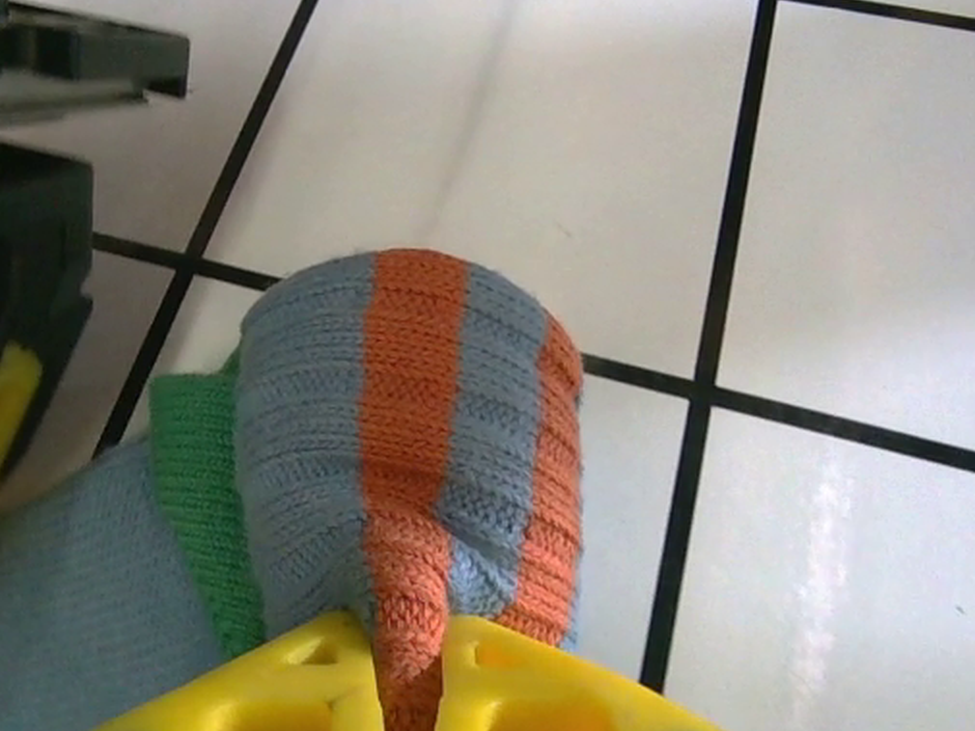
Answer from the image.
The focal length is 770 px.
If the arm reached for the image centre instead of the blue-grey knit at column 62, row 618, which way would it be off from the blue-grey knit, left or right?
right
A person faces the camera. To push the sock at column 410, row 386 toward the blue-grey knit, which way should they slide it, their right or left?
right
